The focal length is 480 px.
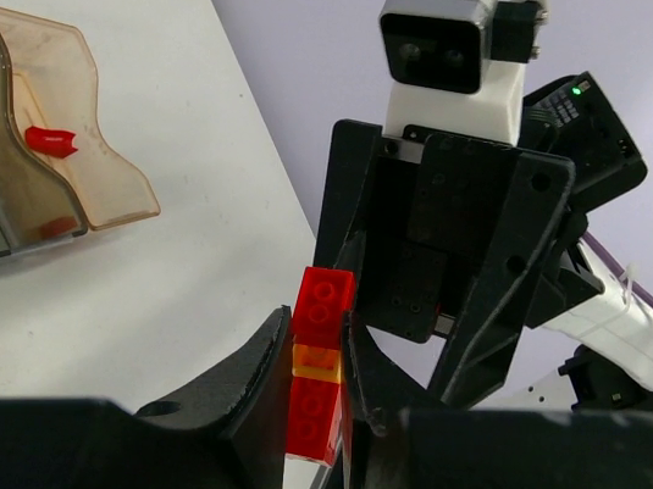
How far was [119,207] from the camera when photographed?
41.0 cm

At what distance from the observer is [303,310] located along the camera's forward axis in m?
0.149

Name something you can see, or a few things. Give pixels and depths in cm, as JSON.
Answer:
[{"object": "bins", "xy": [68, 126], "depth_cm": 40.8}]

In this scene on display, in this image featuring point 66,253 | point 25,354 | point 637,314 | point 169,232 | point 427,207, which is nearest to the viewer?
point 427,207

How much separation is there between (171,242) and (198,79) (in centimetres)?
27.8

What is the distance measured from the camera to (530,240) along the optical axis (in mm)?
178

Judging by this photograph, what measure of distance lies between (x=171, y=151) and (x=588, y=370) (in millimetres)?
513

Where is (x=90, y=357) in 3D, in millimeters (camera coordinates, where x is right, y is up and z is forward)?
(-183, -88, 370)

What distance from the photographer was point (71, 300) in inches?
14.66

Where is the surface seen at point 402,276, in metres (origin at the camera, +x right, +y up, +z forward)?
(0.036, -0.015, 0.227)

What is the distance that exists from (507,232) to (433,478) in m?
0.165

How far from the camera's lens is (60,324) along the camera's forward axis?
0.356 m

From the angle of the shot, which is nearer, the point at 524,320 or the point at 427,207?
the point at 524,320

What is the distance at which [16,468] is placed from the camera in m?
0.031

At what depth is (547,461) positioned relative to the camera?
3.1cm

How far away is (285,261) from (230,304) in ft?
0.573

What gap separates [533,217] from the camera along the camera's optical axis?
17.9cm

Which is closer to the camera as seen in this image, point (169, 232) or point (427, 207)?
point (427, 207)
